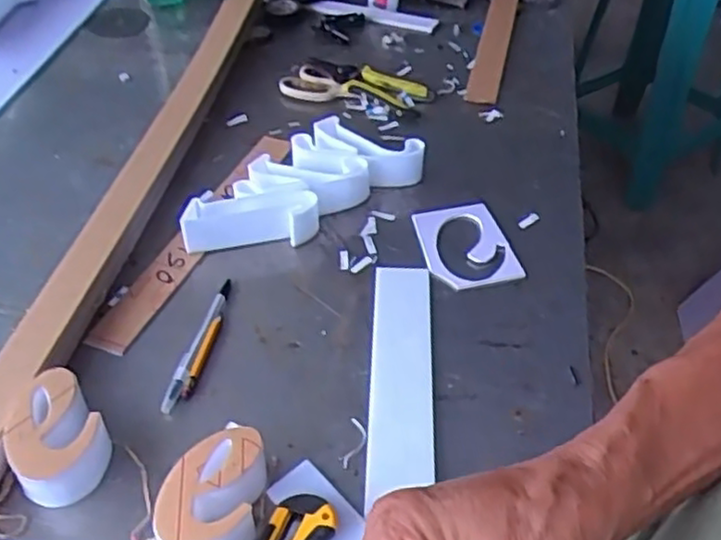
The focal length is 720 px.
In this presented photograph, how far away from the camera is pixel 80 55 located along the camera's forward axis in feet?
3.197

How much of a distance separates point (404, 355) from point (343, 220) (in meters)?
0.188

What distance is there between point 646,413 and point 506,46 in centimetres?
82.9

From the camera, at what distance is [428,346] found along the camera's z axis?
61.4 centimetres

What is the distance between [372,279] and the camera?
2.214 feet

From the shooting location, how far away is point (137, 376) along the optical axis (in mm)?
593

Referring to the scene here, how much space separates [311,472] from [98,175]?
17.30 inches

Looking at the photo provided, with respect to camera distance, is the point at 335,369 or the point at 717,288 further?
the point at 717,288

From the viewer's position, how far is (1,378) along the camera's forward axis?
55.8 centimetres

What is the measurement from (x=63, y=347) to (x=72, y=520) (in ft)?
0.511

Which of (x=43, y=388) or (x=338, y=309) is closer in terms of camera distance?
(x=43, y=388)

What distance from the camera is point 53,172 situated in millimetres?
794

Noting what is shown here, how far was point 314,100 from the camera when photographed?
2.925 feet

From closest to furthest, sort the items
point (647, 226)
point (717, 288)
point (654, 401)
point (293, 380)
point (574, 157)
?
1. point (654, 401)
2. point (293, 380)
3. point (574, 157)
4. point (717, 288)
5. point (647, 226)

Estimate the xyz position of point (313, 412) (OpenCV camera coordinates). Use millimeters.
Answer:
(-37, 113, 566)

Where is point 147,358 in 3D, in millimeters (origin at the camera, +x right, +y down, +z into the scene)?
(-179, 74, 606)

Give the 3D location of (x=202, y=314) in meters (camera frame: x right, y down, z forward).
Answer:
(-0.140, 0.040, 0.638)

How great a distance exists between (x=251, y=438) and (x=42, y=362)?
0.203 m

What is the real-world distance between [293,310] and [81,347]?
0.184 meters

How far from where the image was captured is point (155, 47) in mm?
1009

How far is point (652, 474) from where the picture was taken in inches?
11.22

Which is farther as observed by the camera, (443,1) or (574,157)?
(443,1)

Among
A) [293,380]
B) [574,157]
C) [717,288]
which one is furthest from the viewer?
[717,288]
